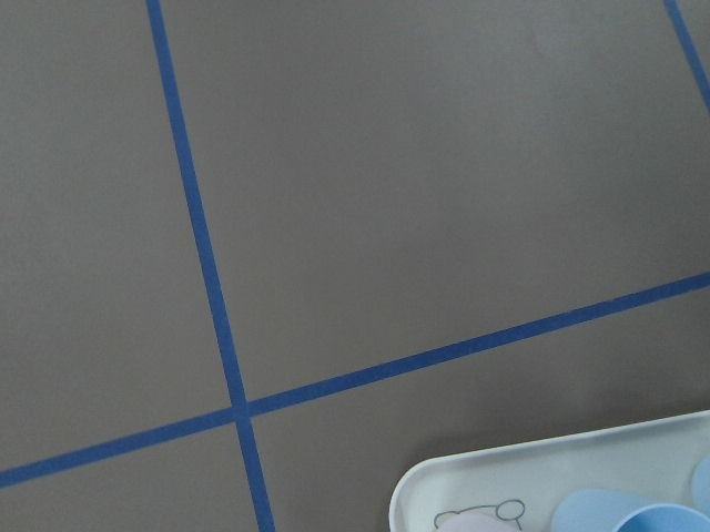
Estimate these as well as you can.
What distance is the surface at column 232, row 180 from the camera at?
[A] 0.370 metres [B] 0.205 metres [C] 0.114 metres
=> [A] 0.370 metres
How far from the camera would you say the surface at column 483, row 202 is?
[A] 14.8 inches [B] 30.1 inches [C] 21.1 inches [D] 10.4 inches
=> [A] 14.8 inches
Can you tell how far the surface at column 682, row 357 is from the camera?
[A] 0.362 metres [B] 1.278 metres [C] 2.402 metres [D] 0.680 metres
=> [A] 0.362 metres
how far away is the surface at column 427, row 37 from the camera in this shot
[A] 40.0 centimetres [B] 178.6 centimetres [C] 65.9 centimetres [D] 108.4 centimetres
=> [A] 40.0 centimetres
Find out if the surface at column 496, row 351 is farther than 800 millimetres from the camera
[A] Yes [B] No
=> [B] No
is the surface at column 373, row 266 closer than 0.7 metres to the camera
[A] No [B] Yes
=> [B] Yes
